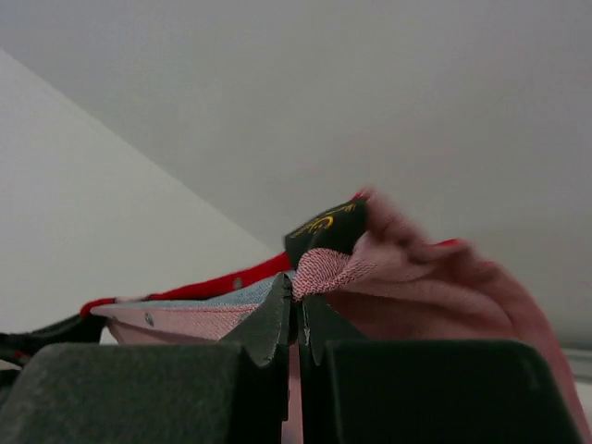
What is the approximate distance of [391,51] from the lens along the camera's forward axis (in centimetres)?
34.1

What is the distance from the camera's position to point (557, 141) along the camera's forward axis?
32.2 cm

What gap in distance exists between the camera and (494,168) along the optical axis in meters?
0.376

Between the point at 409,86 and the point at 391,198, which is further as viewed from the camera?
the point at 391,198

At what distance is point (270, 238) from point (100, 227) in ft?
1.133

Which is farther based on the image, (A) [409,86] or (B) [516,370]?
(A) [409,86]

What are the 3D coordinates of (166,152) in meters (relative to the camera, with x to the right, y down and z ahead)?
(-0.266, -0.144, 0.722)

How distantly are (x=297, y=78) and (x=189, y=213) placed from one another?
0.476 meters

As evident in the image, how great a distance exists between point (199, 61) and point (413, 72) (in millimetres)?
294

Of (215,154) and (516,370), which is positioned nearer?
(516,370)

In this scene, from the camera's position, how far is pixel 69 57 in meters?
0.626

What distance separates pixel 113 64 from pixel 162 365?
0.685 meters

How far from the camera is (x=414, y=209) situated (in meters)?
0.494

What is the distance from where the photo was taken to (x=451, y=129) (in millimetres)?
367

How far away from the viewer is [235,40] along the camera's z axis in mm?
430

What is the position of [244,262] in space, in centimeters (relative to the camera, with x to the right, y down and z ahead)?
(-13.0, 8.8, 85.1)

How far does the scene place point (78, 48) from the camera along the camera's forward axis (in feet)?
1.955
